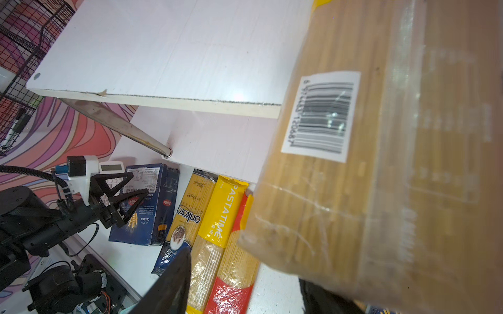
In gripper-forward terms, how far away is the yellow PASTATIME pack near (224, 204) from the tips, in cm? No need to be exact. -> 29 cm
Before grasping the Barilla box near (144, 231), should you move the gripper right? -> no
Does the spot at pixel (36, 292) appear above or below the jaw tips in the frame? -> below
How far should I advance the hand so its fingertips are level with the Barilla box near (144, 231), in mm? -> 253 mm
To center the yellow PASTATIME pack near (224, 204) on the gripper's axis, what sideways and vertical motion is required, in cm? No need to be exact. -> 5 cm left, then 22 cm down
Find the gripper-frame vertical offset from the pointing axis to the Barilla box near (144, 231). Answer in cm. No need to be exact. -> 27 cm down
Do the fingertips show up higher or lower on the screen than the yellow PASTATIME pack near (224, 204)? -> lower
